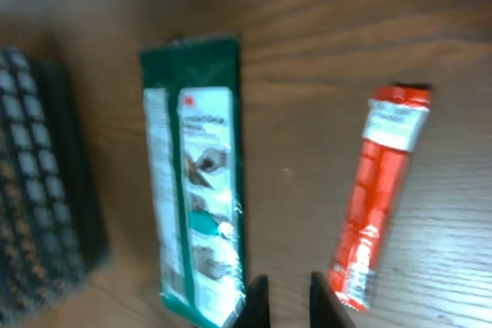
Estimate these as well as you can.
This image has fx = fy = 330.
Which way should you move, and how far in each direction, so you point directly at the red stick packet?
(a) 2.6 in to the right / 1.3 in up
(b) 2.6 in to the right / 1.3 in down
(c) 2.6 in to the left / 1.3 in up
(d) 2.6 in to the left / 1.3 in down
a
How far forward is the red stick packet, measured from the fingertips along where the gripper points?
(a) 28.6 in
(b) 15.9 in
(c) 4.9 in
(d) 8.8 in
c
